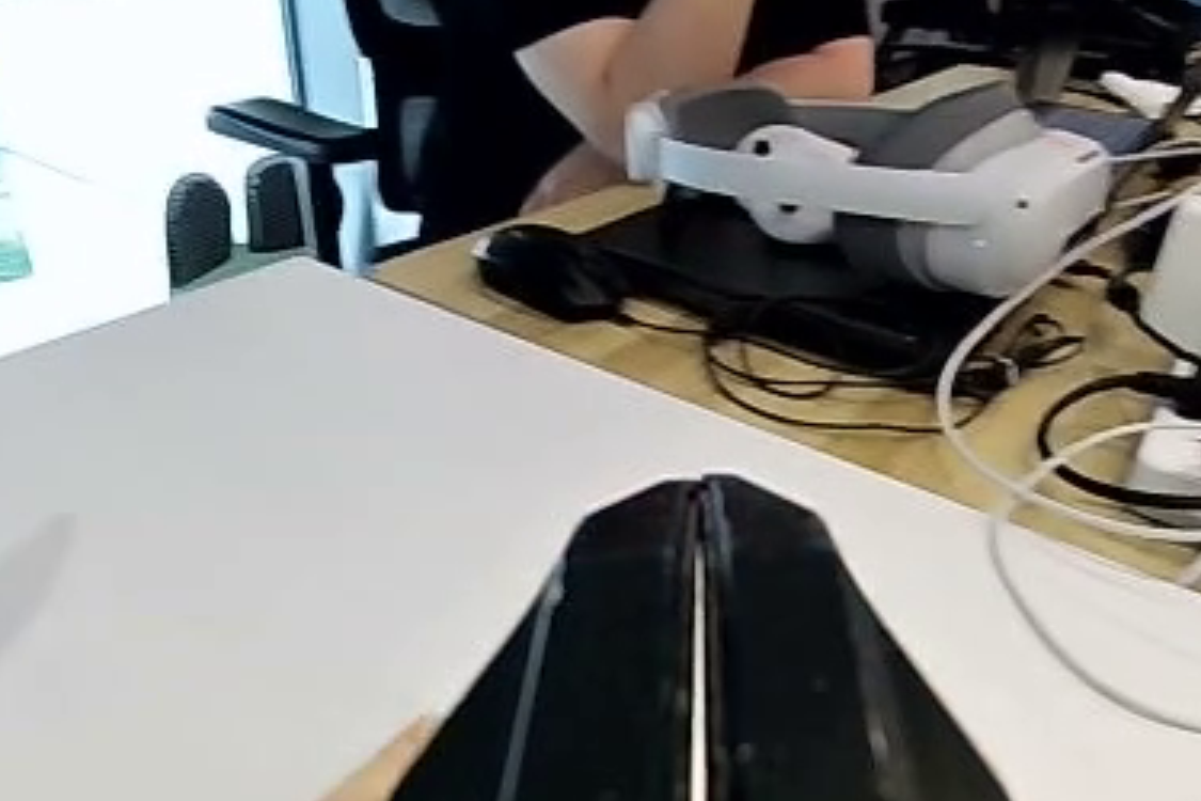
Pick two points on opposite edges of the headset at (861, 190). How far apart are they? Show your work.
Real size ≈ 23.8 cm
Opposite edges: (696, 190), (1109, 190)
Size in the image = 1109 - 696 = 413 px
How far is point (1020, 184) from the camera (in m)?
0.508
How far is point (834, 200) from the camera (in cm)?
54.4
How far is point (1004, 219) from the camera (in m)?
0.503
